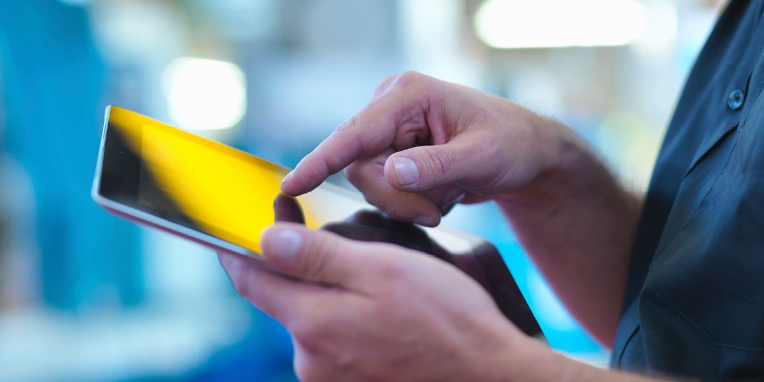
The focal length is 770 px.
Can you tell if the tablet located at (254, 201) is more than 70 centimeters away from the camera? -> nope
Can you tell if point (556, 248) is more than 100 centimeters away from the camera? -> nope
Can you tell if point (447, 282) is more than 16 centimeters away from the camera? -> yep
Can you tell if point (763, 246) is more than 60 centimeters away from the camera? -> nope
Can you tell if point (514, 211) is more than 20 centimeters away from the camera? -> yep
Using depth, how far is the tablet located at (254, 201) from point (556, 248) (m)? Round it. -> 0.24
